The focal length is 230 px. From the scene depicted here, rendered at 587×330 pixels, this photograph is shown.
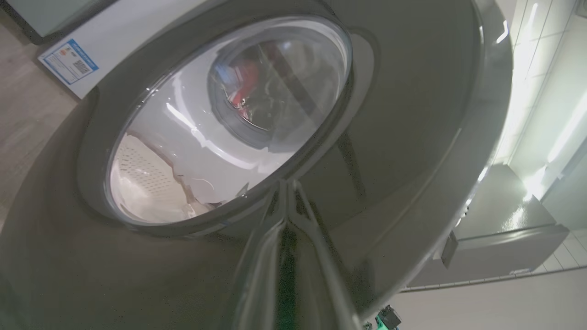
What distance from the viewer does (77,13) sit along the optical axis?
1.261 feet

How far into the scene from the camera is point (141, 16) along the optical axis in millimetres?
386

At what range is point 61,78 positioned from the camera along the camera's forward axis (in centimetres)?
48.3

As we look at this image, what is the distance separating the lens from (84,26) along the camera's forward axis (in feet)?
1.312
